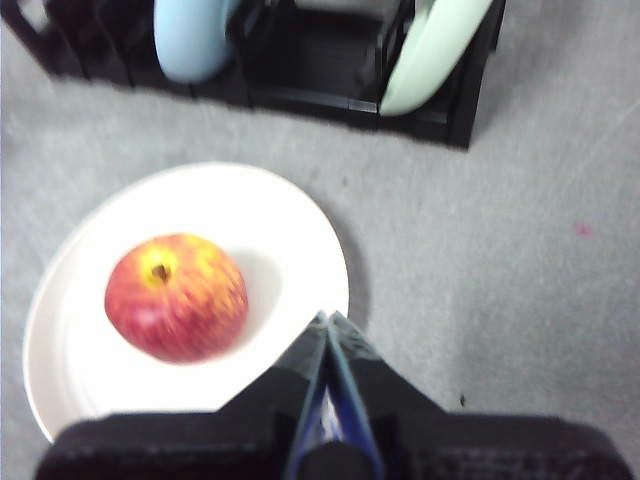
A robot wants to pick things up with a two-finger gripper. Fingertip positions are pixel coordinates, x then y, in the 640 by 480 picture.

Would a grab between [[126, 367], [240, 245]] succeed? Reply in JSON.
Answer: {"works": true}

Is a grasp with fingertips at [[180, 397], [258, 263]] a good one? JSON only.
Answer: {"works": false, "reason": "slips"}

